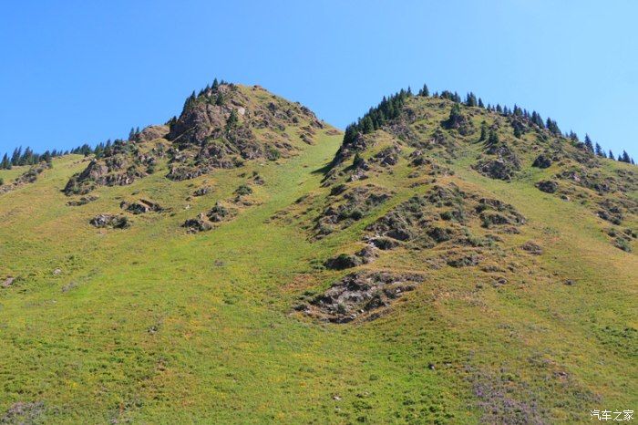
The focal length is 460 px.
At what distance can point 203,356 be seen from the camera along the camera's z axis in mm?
47781

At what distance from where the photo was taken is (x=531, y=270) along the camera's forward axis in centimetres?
6862

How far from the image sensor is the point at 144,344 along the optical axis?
48688 millimetres

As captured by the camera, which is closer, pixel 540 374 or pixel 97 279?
pixel 540 374

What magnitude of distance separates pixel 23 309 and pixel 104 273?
16.5 metres

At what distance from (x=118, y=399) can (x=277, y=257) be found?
41989mm

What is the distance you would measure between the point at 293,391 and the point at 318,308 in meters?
19.1

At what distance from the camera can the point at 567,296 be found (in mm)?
60969

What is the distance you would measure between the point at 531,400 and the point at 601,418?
502 centimetres

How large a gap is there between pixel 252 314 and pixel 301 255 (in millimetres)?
20614

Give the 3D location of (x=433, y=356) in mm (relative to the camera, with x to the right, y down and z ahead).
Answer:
(11754, 14752, 47000)

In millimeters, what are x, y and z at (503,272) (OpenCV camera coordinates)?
(26962, 8721, 66812)

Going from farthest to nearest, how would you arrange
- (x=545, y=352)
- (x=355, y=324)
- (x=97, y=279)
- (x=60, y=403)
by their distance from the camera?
1. (x=97, y=279)
2. (x=355, y=324)
3. (x=545, y=352)
4. (x=60, y=403)

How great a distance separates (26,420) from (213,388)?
47.9 feet

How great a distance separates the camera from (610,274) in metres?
66.9

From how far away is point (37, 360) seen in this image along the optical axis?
44.2 m

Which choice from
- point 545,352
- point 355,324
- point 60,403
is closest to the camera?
point 60,403

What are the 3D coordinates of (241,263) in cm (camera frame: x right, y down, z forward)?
(-1300, 854, 7719)

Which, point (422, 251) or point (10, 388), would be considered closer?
point (10, 388)

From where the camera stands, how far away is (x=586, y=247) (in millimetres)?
79562

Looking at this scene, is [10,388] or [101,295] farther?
[101,295]

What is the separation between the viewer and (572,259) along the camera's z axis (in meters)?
72.6

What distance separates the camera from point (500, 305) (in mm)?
57875
